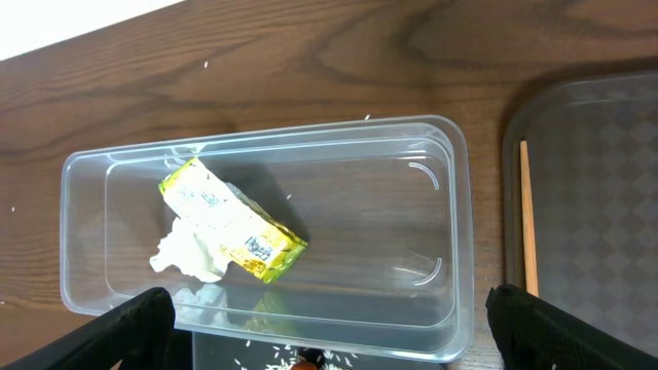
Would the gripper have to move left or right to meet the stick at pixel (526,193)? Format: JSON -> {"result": "right"}
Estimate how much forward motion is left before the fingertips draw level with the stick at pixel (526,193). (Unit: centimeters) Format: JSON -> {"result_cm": 14.8}
